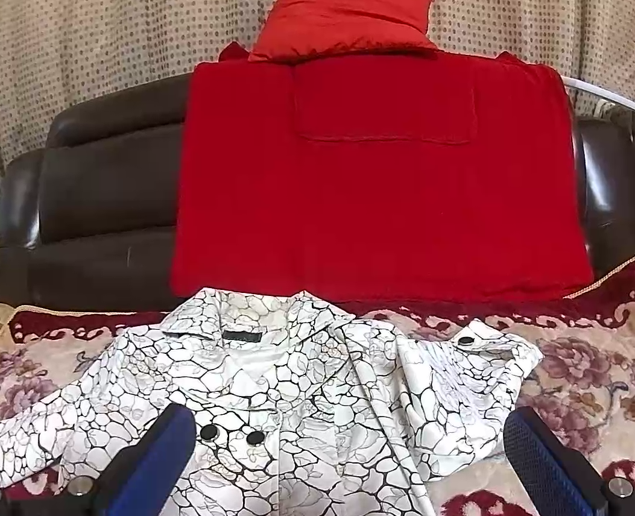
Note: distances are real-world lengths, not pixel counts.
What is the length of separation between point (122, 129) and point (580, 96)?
1214 millimetres

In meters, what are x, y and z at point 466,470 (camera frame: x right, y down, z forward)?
(0.143, 0.204, 0.296)

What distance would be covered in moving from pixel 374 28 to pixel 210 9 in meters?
0.429

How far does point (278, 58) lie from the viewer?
2.283 feet

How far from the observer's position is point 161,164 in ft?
2.299

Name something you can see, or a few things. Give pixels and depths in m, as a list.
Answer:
- coat (292, 451): 0.334 m

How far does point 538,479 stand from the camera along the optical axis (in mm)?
77

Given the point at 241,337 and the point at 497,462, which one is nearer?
the point at 497,462

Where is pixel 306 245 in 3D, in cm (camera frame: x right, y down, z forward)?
(-1.9, -2.2, 66.6)

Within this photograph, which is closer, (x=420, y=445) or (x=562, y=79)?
(x=420, y=445)

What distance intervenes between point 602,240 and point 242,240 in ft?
2.485

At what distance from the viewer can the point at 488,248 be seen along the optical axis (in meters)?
0.628

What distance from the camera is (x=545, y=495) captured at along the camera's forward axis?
70 mm

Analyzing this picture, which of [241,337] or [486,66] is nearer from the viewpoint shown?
[241,337]

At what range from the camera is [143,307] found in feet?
2.138

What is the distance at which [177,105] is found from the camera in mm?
719

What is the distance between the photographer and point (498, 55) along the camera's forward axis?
0.829 meters

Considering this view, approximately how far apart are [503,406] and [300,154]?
54.9cm
